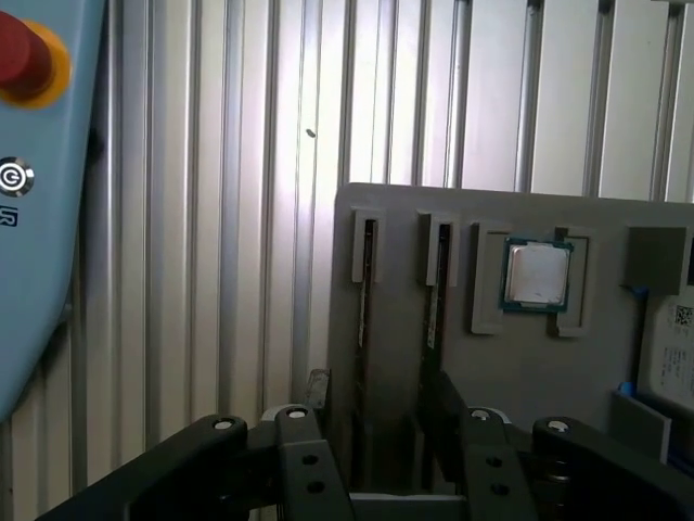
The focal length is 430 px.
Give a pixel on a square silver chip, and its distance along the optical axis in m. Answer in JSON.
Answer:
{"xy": [537, 274], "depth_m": 0.220}

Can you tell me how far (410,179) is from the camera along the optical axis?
23.2 cm

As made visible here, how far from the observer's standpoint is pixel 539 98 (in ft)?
0.761

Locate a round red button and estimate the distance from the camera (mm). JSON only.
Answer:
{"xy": [18, 53], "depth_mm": 169}

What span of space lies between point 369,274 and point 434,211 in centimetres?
4.9

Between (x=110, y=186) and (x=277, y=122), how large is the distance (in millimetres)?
94

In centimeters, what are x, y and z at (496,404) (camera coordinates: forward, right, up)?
(23.6, 8.2, -7.7)

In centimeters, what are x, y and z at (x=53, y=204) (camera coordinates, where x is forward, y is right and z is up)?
(19.3, -13.4, 2.8)

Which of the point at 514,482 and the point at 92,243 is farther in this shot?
the point at 92,243

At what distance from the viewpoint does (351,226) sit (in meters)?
0.222

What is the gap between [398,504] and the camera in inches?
3.21

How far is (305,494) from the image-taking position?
0.259 ft

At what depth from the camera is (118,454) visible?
23.7 cm

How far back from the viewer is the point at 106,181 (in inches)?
8.81

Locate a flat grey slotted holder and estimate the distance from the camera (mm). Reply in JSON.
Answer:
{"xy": [401, 212], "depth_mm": 224}

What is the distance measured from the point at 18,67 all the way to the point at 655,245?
297mm

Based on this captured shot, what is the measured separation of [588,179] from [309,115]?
0.518 ft

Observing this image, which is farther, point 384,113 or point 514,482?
point 384,113

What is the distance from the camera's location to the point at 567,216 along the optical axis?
0.229 metres

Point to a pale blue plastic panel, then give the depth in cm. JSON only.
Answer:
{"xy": [49, 239], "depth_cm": 19.4}
